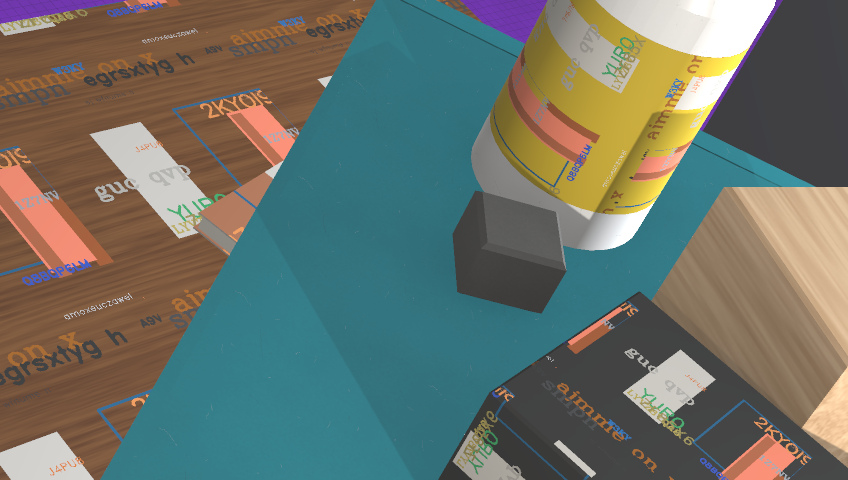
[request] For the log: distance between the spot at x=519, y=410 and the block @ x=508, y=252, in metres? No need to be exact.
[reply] Somewhere around 0.09 m.
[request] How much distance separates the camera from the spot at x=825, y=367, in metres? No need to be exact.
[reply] 0.47 m from the camera.
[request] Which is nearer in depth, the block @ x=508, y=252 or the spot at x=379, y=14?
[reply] Pretty sure it's the block @ x=508, y=252.
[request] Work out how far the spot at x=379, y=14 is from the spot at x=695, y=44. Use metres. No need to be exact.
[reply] Estimated: 0.13 m.
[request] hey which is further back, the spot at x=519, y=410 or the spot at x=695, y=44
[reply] The spot at x=695, y=44, I'd say.
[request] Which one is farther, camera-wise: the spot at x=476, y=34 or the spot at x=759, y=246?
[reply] The spot at x=476, y=34, I'd say.
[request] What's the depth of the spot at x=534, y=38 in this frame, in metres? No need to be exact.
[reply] Somewhere near 0.55 m.
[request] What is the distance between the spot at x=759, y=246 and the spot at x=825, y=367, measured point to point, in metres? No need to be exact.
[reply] Around 0.04 m, point to point.
